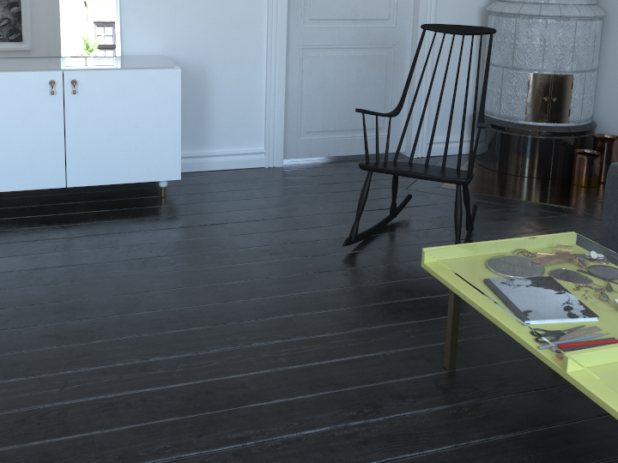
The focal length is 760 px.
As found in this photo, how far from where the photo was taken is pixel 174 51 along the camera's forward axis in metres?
4.40

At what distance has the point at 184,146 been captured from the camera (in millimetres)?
4627

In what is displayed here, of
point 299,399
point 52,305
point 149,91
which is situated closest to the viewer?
point 299,399

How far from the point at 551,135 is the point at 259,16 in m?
1.96

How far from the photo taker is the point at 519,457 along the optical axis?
220 cm

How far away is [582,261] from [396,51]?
275 inches

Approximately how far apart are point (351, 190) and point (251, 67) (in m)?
1.00

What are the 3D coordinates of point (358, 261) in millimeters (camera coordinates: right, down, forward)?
(219, 127, 3448)

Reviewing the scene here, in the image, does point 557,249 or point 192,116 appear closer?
point 192,116

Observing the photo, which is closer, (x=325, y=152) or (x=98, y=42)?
(x=98, y=42)

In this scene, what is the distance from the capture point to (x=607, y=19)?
188 inches

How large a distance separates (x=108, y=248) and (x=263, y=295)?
0.84 m

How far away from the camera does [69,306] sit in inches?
115

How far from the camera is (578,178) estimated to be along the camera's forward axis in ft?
15.4

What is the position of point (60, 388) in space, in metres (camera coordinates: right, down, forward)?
(-0.76, 0.48, 2.40)

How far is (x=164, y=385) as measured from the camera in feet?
8.03

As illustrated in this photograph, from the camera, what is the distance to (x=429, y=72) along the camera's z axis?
16.5 feet

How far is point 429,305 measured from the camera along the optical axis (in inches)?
120

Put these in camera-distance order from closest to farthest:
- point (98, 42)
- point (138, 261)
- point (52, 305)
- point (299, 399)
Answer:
point (299, 399)
point (52, 305)
point (138, 261)
point (98, 42)

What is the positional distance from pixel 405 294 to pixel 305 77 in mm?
2125

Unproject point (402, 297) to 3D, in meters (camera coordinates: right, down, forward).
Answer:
(0.37, 0.26, 3.11)

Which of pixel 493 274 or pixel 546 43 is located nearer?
pixel 546 43

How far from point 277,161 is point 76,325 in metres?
2.30
